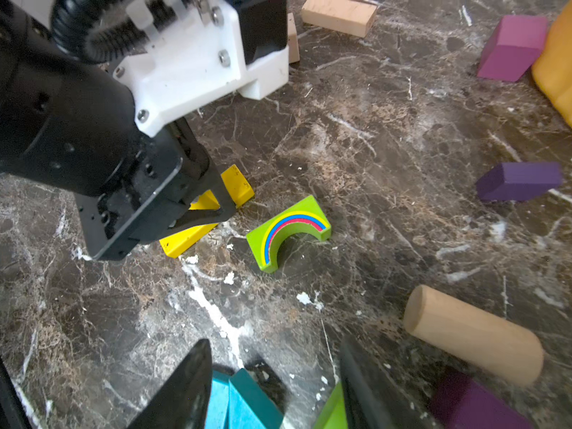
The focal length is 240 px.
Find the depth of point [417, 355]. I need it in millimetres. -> ~166 millimetres
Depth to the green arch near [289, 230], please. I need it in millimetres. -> ~185 millimetres
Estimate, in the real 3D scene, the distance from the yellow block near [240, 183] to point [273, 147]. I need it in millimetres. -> ~51 millimetres
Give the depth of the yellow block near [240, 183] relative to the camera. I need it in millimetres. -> ~208 millimetres
